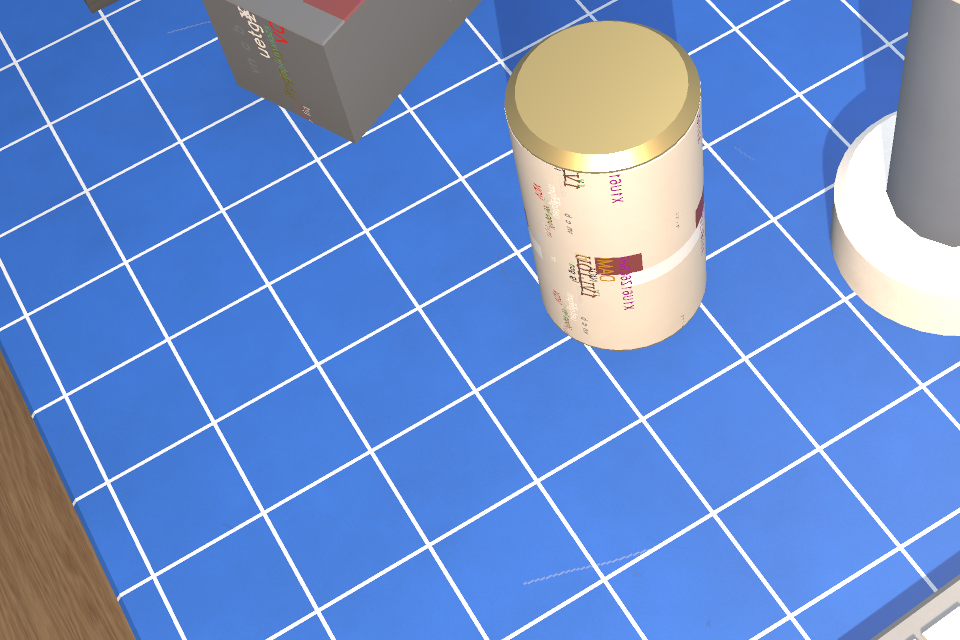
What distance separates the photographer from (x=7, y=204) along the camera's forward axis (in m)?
0.68

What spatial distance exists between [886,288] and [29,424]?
1.21 meters

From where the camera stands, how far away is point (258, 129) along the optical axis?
0.69 m

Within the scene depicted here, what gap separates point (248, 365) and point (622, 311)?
6.15 inches

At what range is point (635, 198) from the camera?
1.678 feet

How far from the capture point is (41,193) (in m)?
0.68

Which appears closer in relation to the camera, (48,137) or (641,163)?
(641,163)

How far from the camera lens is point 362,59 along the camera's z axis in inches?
25.43

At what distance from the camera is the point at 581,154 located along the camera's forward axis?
0.50 metres

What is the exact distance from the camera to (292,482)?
58.7cm

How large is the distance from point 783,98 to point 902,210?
106 mm

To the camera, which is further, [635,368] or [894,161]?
[635,368]

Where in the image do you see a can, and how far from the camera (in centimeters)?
(612, 180), 50.1 centimeters

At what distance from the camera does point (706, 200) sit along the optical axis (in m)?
0.63

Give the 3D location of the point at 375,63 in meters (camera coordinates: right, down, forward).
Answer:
(-0.045, -0.110, 0.656)

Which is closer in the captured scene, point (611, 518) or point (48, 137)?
point (611, 518)

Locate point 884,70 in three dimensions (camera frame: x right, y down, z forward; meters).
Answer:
(0.172, -0.106, 0.653)

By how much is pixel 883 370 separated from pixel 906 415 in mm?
20
